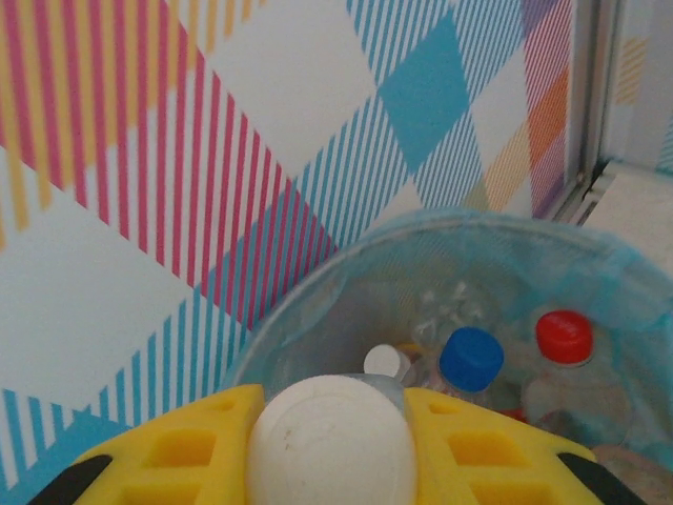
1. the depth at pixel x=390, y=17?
25.6 cm
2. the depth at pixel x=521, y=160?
47.2 cm
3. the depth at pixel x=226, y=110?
20.8 cm
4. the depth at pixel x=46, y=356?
19.6 cm
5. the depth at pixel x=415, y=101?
30.5 cm
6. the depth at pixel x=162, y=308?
22.9 cm
